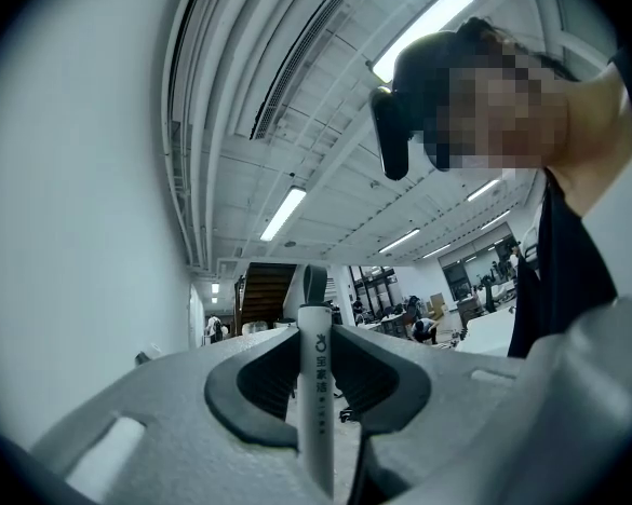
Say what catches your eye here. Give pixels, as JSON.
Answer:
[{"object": "toilet brush", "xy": [317, 404]}]

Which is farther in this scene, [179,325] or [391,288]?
[391,288]

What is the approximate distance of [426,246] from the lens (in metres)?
5.169

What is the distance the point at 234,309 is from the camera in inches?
176.08

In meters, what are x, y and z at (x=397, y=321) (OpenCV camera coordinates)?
(2.733, 2.344, 5.007)

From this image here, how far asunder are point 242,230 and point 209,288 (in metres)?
2.352

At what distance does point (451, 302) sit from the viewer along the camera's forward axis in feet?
16.426

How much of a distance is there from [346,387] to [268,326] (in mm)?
4682

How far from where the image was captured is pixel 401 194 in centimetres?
267.8

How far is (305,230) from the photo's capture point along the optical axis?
3.239 meters

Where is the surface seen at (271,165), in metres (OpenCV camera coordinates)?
(-0.516, -1.010, 1.726)

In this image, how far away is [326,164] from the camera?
1726 millimetres

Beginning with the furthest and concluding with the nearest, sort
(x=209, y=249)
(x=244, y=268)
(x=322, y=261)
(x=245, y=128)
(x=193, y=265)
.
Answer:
(x=322, y=261) > (x=244, y=268) > (x=193, y=265) > (x=209, y=249) > (x=245, y=128)

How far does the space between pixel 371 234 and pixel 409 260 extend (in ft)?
7.934

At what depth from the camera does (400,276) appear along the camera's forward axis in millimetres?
5703

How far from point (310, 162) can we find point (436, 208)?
325.3 cm

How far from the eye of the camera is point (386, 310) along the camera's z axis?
5286 millimetres

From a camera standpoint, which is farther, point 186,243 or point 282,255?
point 282,255
